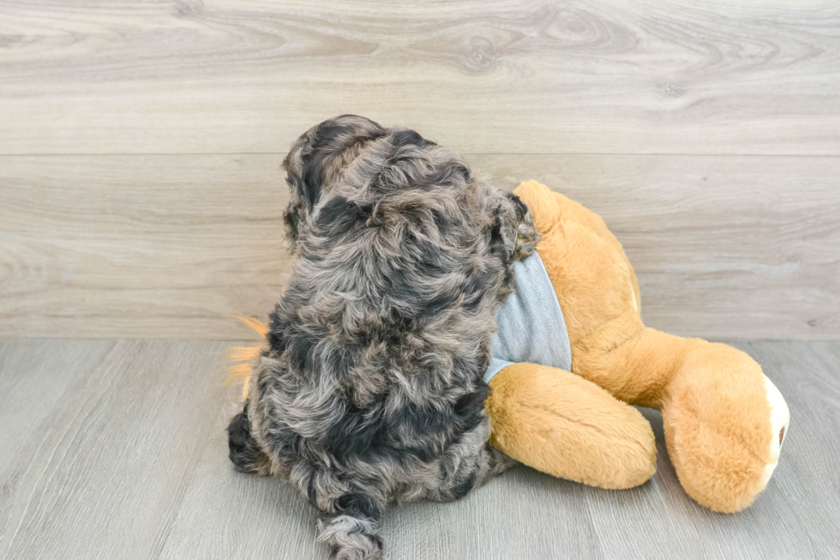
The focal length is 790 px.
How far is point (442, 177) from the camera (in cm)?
48.1
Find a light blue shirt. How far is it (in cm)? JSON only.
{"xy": [531, 323], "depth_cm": 53.3}
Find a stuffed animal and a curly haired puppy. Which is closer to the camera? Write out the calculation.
Stuffed animal: pixel (615, 370), depth: about 53.7 cm
Curly haired puppy: pixel (382, 328), depth: about 45.8 cm
Comparison: 45.8 < 53.7
Closer to the camera: curly haired puppy
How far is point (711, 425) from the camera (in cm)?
48.7
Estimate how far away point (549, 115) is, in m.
0.625
